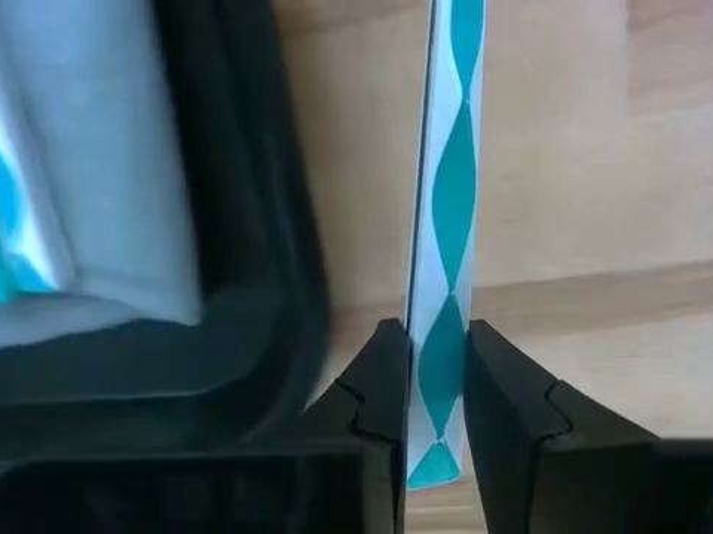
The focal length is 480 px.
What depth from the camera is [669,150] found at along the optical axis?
4.82 inches

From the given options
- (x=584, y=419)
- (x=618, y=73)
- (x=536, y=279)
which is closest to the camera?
(x=584, y=419)

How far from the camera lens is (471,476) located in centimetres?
18.6

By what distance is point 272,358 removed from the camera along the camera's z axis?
170mm

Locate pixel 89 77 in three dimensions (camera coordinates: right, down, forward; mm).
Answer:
(-73, -53, 140)

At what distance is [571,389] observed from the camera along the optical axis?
0.226ft

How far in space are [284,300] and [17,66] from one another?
99 mm

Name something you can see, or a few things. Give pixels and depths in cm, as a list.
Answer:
- flat teal-and-white utensil handle (443, 177): 9.4 cm

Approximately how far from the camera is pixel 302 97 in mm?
140

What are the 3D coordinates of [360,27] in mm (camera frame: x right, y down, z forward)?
(1, -65, 130)

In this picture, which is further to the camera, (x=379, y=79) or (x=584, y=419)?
(x=379, y=79)

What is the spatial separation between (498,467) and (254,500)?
50 mm

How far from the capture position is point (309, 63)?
136 mm

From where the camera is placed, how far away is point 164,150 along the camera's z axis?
0.15 metres

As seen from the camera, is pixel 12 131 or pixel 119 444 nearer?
pixel 12 131

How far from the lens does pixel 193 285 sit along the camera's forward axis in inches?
6.37

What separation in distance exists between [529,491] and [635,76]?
0.11 metres

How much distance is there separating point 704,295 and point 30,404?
0.25 metres
